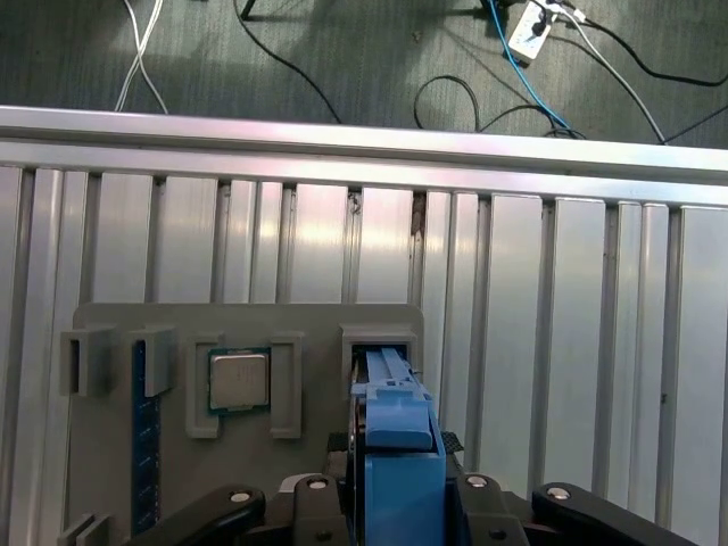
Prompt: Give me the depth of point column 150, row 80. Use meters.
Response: 1.117 m.

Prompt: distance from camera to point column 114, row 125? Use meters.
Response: 0.275 m.

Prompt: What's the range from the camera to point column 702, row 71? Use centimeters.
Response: 115.2 cm.

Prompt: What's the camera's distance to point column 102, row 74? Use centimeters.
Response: 111.7 cm.

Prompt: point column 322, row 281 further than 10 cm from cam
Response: Yes.

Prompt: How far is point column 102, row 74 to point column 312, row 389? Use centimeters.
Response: 120.0 cm.

